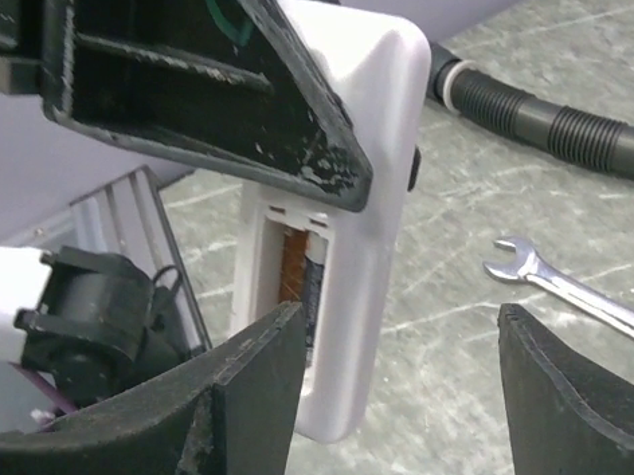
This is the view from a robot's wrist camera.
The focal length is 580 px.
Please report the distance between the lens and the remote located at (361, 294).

Around 167 mm

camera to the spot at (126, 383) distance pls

Around 445 mm

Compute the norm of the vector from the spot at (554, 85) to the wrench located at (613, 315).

Around 291 mm

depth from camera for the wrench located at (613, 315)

Around 417 mm

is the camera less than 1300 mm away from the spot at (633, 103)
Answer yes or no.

Yes

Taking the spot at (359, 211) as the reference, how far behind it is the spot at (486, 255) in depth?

Around 347 mm

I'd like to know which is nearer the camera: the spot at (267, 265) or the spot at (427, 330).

The spot at (267, 265)

